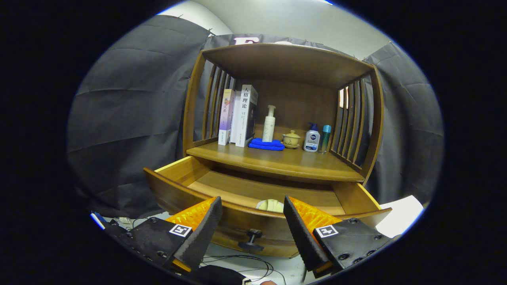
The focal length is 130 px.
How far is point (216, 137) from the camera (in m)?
0.534
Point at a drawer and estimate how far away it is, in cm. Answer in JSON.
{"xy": [178, 200], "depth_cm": 17.3}
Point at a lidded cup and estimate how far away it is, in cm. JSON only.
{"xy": [291, 139], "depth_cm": 53.1}
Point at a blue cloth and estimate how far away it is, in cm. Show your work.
Location: (266, 144)
Edges: (249, 142), (284, 146)
Size in pixels = √((284 − 249)² + (146 − 142)²) = 35 px
True size ≈ 13.5 cm
Depth = focal length × true size / size in pixels = 130 × 13.5 / 35 = 50.1 cm
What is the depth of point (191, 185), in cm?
35.5
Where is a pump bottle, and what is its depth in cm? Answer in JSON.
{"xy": [269, 124], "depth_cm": 53.4}
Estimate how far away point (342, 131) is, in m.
0.460
